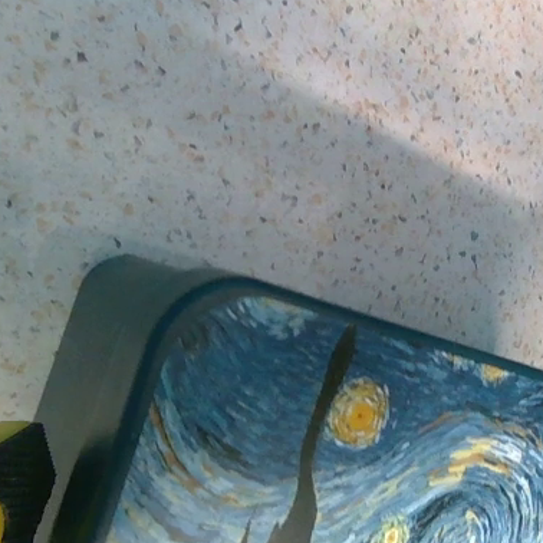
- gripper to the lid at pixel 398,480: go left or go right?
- right
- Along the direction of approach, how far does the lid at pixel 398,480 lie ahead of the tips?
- 0.7 centimetres
